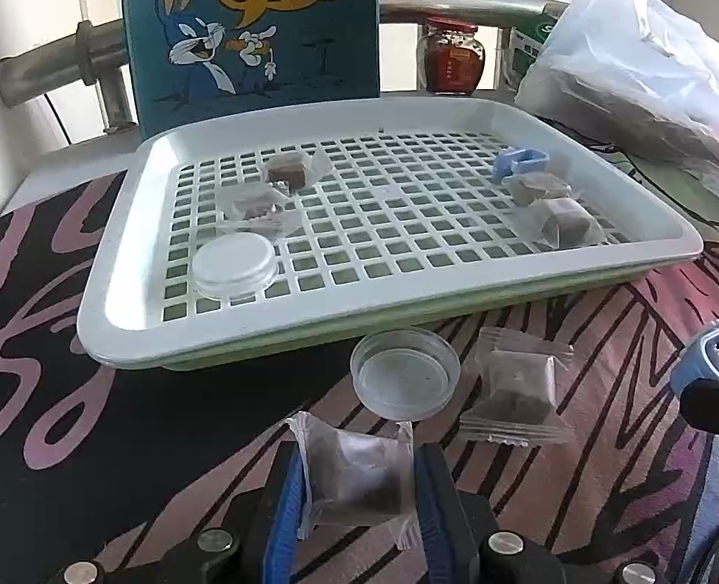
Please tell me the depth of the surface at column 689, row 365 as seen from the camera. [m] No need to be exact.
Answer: 0.13 meters
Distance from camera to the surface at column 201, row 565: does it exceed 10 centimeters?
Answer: No
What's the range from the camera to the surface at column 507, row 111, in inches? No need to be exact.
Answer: 14 inches
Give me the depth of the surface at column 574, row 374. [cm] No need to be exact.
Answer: 17 centimeters
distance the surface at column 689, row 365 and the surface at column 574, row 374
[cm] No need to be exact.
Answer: 6 centimeters
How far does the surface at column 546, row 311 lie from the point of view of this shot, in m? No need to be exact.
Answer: 0.21 meters
